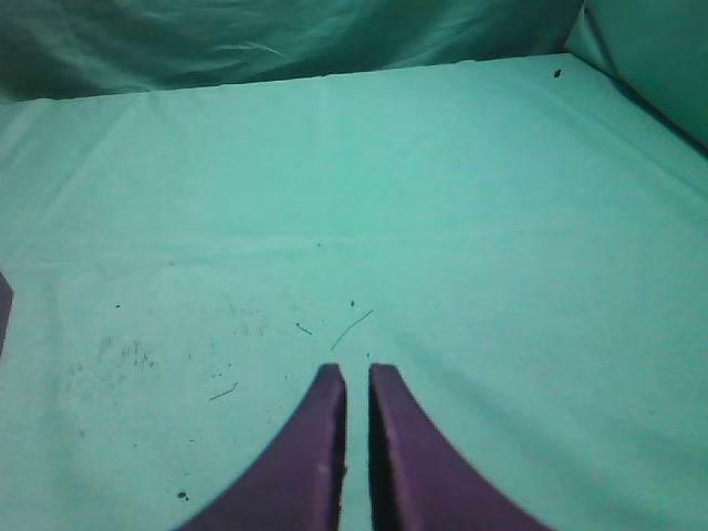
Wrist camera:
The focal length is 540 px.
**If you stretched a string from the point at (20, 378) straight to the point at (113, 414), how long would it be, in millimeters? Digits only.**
70

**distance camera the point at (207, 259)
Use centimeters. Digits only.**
39

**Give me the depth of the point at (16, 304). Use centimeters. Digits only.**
37

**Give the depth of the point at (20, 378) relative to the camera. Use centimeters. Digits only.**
31

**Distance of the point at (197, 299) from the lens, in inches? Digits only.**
14

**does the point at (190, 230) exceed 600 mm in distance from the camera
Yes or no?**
No

